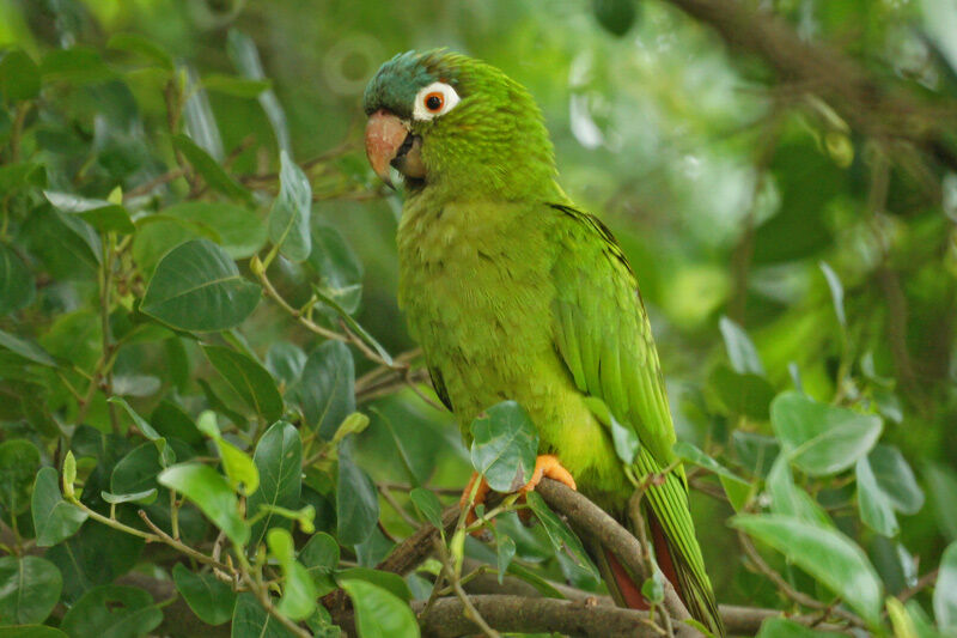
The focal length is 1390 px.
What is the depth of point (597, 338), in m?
0.646
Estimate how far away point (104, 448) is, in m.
0.572
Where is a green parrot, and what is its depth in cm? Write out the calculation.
Pixel: (526, 299)
Edges: (397, 55), (718, 635)
Span in the image = √((718 - 397)² + (635 - 55)²) = 663 px
Actual span ≈ 31.0 cm
Depth = focal length · actual span / span in the image = 1390 · 31.0 / 663 = 65.0 cm
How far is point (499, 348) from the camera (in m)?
0.630
